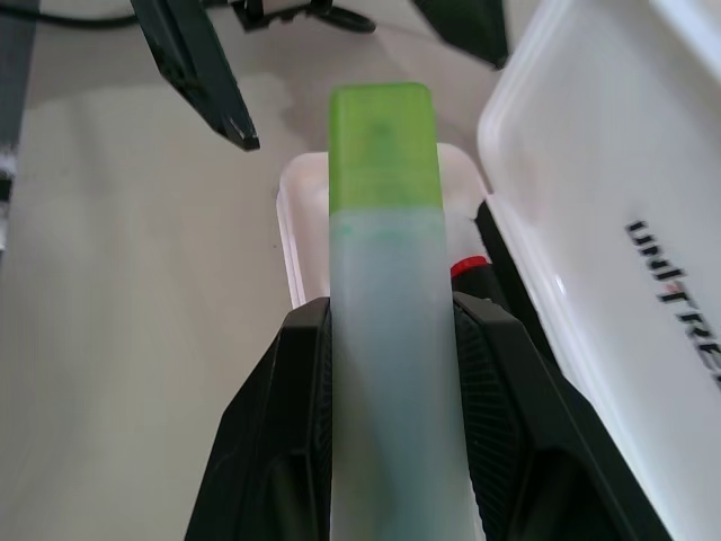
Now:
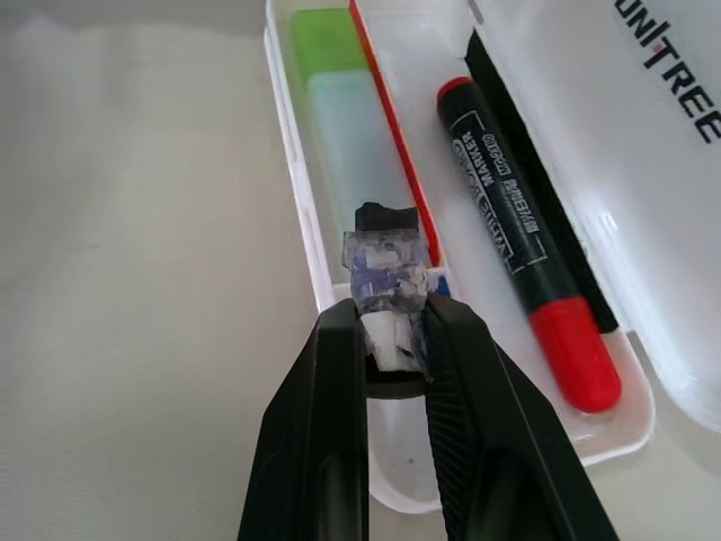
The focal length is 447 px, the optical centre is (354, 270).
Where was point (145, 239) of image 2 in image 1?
[156, 440]
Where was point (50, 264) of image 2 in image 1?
[50, 476]
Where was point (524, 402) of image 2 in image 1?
on the gripper
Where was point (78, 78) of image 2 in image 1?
[91, 241]
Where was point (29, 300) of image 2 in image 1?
[24, 526]
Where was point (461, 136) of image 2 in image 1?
hidden
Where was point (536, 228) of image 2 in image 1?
hidden
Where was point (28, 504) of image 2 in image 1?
out of view
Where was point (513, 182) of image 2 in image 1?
hidden
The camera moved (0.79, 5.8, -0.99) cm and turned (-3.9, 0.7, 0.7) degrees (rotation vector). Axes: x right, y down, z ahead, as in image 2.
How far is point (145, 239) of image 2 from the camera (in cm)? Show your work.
In image 1: (156, 440)
Lens distortion: small
Without the rotation = (156, 440) rotated by (3.9, -0.7, -0.7) degrees = (156, 409)
Parallax in y = 409 − 239 = 170 px
Pixels from centre = 409 − 270 = 139 px
Depth = (focal length × move down − pixels from centre × move ahead) ÷ parallax = (447 × 5.8 − 139 × (-0.99)) ÷ 170 = (2592.6 − (-137.61)) ÷ 170 = 2730.21 ÷ 170 = 16.1 cm
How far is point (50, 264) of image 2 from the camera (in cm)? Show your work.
In image 1: (50, 476)
Lens distortion: small
Without the rotation = (50, 476) rotated by (3.9, -0.7, -0.7) degrees = (53, 445)
Parallax in y = 445 − 264 = 181 px
Pixels from centre = 445 − 270 = 175 px
Depth = (focal length × move down − pixels from centre × move ahead) ÷ parallax = (447 × 5.8 − 175 × (-0.99)) ÷ 181 = (2592.6 − (-173.25)) ÷ 181 = 2765.85 ÷ 181 = 15.3 cm
